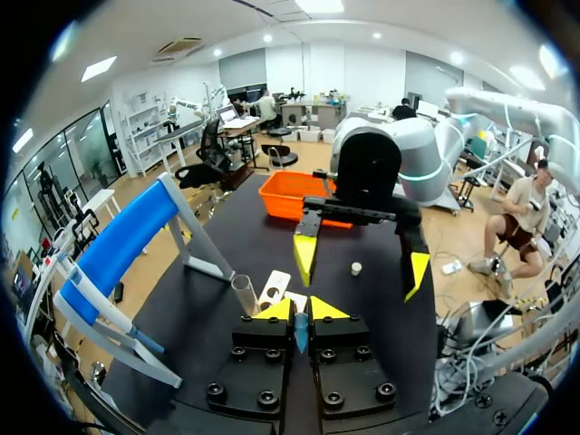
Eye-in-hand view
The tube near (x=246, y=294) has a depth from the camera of 19.2cm.
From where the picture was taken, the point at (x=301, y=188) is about 64.5cm away.
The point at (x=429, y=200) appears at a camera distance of 32.6cm.
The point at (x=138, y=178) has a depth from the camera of 302.0cm.
